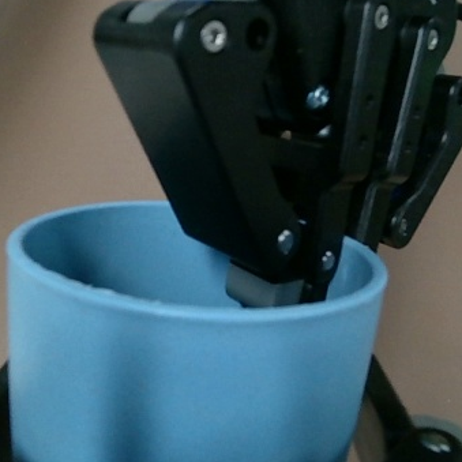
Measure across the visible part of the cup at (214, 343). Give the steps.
Actual size ≈ 7.9 cm
Edge pixels: (8, 343), (372, 343)
Size in the image = 372 - 8 = 364 px
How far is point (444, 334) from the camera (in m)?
0.528
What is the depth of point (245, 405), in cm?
9.9
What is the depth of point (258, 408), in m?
0.099
